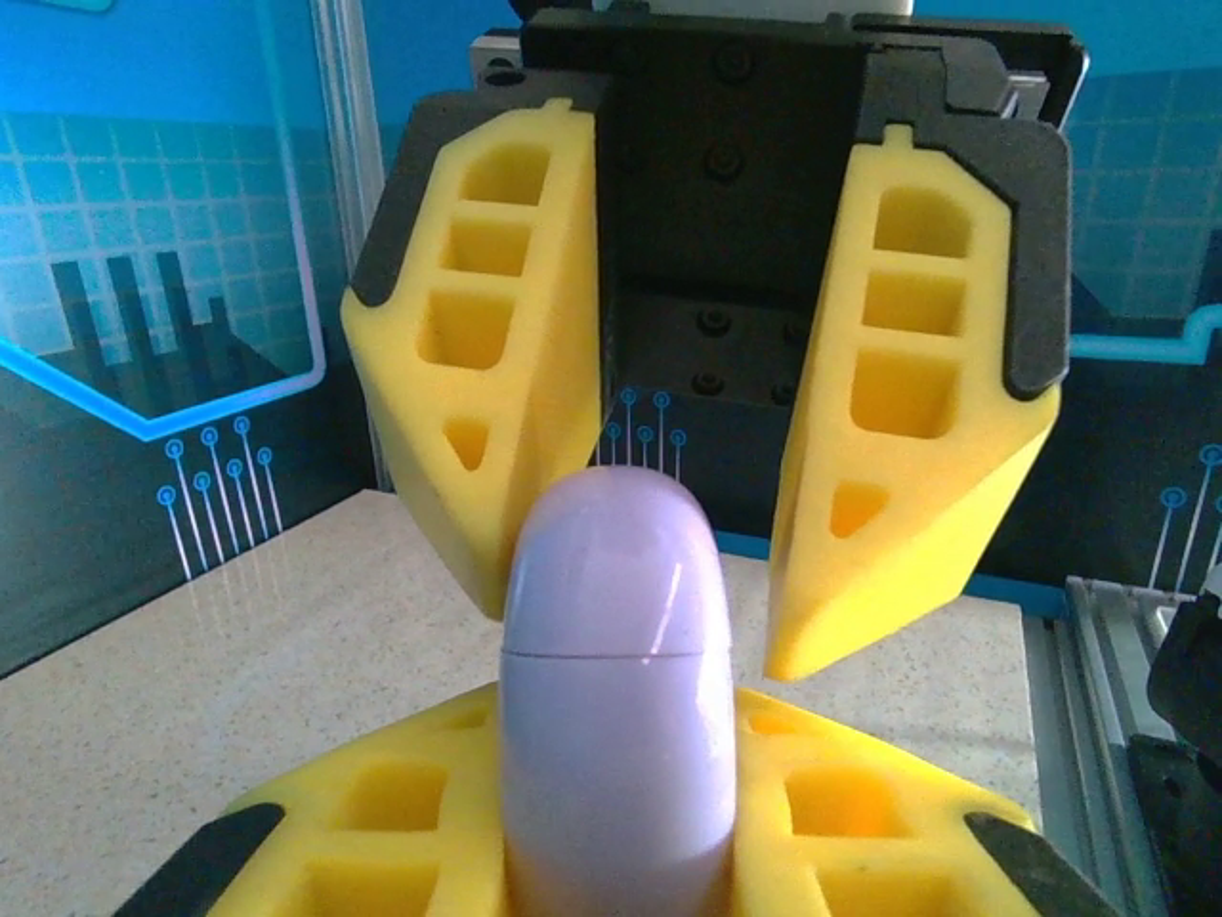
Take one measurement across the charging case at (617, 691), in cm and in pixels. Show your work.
Real size: about 1.9 cm
Edge pixels: (501, 691), (734, 691)
Size in the image = 734 - 501 = 233 px
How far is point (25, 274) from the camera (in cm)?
54.9
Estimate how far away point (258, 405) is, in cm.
74.9
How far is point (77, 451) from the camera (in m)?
0.596
